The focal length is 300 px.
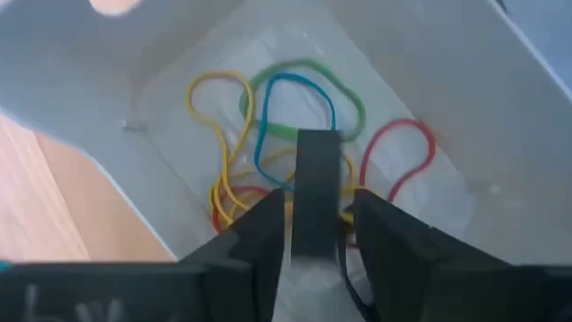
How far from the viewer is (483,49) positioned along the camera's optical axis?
0.104 meters

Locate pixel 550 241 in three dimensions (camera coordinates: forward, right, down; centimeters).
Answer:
(11.9, 10.7, 3.2)

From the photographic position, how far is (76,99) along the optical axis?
4.51 inches

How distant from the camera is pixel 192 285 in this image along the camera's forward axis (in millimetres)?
34

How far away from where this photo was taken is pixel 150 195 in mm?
128

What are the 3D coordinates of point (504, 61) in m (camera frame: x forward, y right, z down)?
(0.100, 0.075, -0.034)

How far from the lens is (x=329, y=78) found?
166 millimetres

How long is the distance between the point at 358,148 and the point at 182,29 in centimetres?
11.0

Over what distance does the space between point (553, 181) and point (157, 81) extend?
19.1cm

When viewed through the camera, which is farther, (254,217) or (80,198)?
(80,198)

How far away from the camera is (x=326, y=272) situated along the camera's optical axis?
16.4cm

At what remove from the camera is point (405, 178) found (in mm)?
165

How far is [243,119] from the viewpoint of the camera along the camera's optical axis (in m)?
0.165

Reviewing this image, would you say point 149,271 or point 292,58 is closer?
point 149,271

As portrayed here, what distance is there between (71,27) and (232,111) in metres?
0.080

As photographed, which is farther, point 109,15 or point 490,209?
point 490,209

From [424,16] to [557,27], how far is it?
0.119m

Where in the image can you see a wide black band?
(314, 178)
